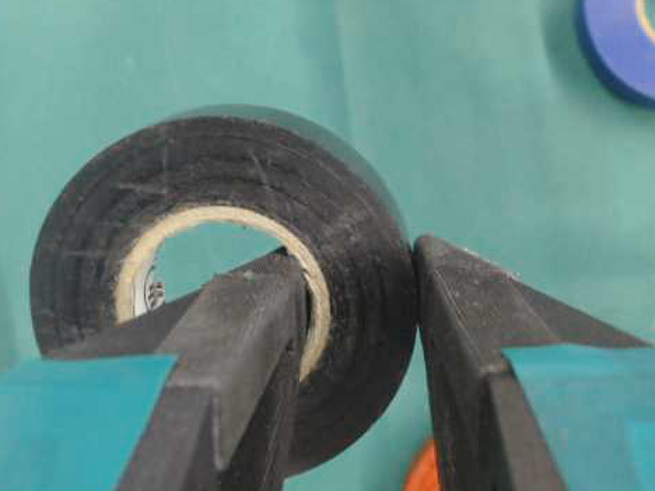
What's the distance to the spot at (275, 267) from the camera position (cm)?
That's 14.2 cm.

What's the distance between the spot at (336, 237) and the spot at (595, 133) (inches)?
Straight line: 9.3 in.

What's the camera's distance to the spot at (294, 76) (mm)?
Around 358 mm.

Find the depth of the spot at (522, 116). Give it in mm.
355 mm from the camera.

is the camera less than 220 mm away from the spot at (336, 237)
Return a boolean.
True

